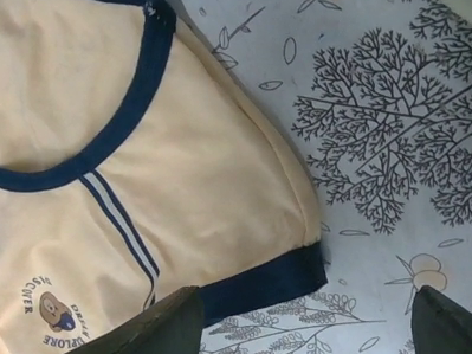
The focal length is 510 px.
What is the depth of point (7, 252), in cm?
23.9
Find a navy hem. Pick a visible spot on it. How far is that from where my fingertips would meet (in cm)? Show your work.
Where the fingertips would meet: pixel (305, 292), depth ≈ 14.9 cm
Navy hem: pixel (286, 277), depth ≈ 17.6 cm
Ahead = object depth - fingertip depth = 17.6 - 14.9 = 2.7 cm
Right of the fingertips ≈ -0.6 cm
Down from the fingertips ≈ -0.2 cm
Straight-line distance = sqrt(ahead^2 + right^2 + down^2) = sqrt(2.7^2 + (-0.6)^2 + (-0.2)^2) = 2.8 cm
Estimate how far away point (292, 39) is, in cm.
14.6
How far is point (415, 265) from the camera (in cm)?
16.4
